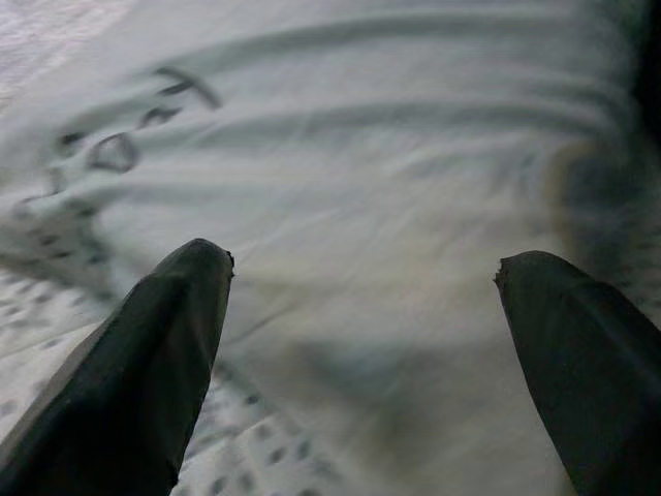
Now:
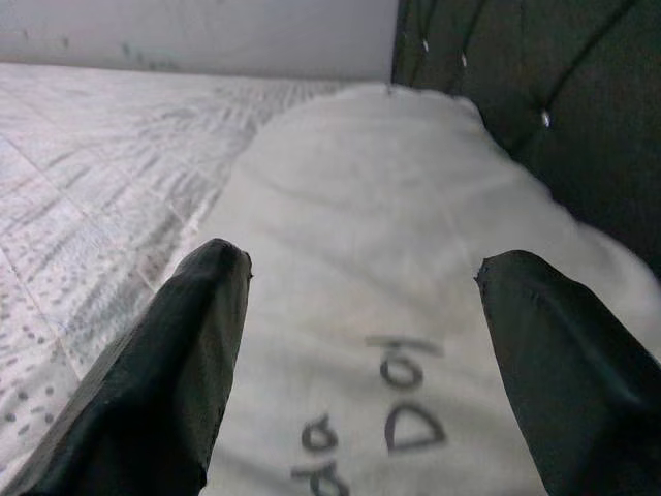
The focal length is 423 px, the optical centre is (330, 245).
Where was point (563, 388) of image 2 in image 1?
on the gripper
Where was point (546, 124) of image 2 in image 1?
out of view
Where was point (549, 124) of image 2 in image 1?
out of view
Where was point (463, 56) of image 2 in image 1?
out of view
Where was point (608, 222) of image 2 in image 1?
out of view
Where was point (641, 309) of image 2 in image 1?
out of view
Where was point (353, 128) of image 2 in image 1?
out of view
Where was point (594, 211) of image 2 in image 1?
out of view
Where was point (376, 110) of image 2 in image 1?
out of view
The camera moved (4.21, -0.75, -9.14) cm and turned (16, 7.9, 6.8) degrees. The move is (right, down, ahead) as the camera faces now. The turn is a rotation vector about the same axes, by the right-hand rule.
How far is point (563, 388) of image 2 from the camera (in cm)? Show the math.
In image 1: it moves with the camera, so can't triangulate
Estimated depth ≈ 6.8 cm
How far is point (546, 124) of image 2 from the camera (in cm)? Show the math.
In image 1: out of view, so can't triangulate
Estimated depth ≈ 41.6 cm
